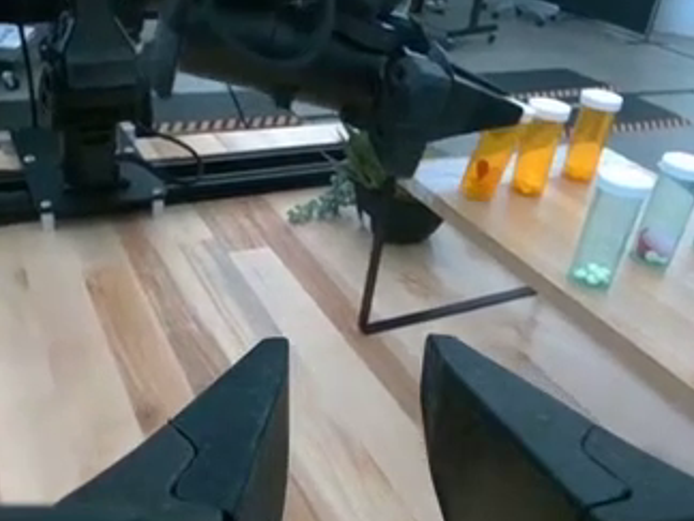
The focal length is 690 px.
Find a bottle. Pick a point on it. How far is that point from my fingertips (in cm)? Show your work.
Where the fingertips would meet: pixel (357, 366), depth ≈ 10.9 cm
Bottle: pixel (684, 170), depth ≈ 37.9 cm
Ahead = object depth - fingertip depth = 37.9 - 10.9 = 27.0 cm
Right of the fingertips ≈ 20.6 cm
Down from the fingertips ≈ -6.1 cm
Distance = sqrt(ahead^2 + right^2 + down^2) = sqrt(27.0^2 + 20.6^2 + (-6.1)^2) = 34.5 cm
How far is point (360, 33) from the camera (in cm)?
38.7
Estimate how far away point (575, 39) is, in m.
5.138
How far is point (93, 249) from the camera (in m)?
0.638
